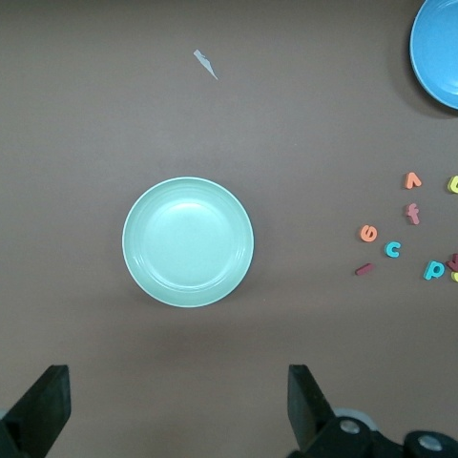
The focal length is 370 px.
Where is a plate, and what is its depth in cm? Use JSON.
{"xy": [188, 233], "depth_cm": 57.2}
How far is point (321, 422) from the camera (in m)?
0.113
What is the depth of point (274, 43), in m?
0.557
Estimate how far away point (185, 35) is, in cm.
55.5
